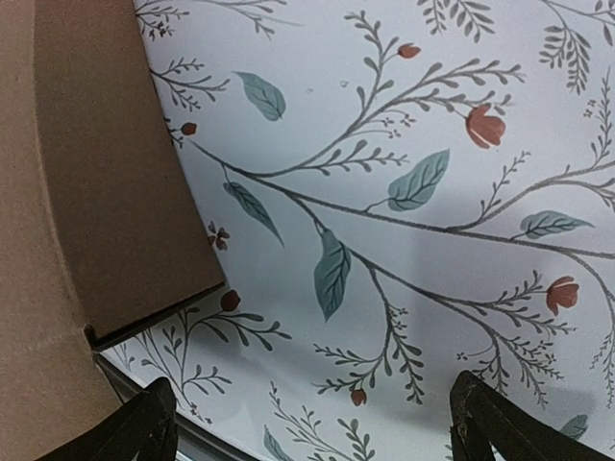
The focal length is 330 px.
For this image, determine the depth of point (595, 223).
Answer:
About 72 millimetres.
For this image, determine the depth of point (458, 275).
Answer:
About 90 millimetres.
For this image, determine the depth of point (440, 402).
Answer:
About 97 millimetres.
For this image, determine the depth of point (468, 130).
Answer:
About 84 millimetres.
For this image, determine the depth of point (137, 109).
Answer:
About 111 millimetres.
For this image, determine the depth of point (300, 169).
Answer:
About 106 millimetres.
